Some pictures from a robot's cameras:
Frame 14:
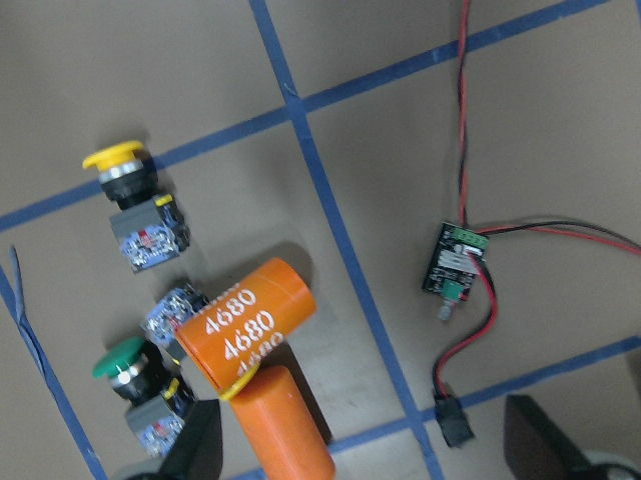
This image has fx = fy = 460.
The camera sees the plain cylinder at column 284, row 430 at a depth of 310 millimeters.
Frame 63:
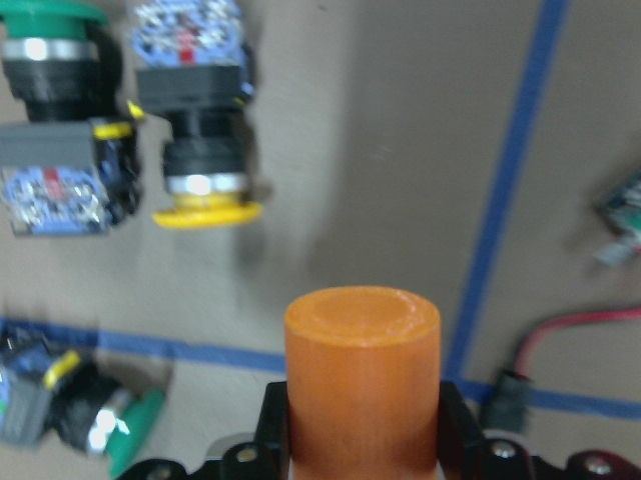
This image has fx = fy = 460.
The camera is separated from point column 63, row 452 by 225 millimeters.
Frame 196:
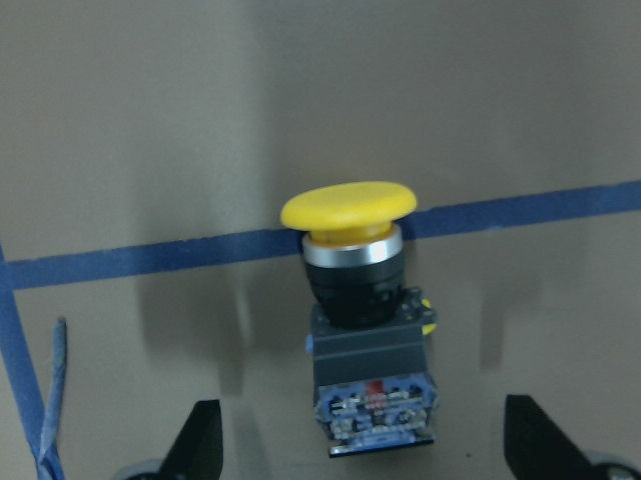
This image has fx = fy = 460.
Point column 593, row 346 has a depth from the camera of 164 millimeters.
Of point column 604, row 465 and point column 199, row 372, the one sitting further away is point column 199, row 372.
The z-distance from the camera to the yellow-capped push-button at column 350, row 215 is 120 millimeters.
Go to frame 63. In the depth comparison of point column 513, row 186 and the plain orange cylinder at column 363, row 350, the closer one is the plain orange cylinder at column 363, row 350.
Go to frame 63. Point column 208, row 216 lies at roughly 160 millimeters from the camera.
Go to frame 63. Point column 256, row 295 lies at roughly 205 millimeters from the camera.
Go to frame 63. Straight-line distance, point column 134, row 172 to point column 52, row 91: 44 millimeters.
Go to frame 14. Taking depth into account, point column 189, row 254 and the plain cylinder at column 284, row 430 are 137 millimeters apart.
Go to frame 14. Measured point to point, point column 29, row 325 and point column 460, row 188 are 321 millimeters apart.
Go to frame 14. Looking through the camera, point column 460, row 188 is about 319 millimeters away.
